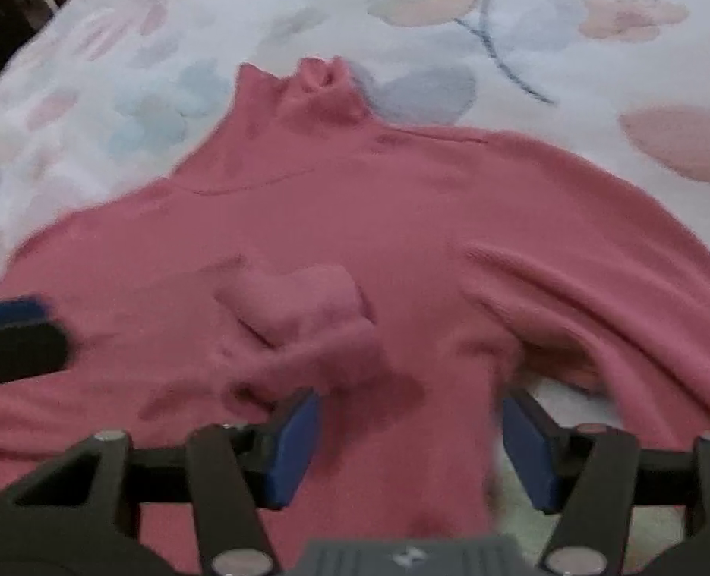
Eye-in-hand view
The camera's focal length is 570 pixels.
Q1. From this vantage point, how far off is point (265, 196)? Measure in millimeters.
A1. 350 millimetres

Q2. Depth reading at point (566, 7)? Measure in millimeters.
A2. 350 millimetres

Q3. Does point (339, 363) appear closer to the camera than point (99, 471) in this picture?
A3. No

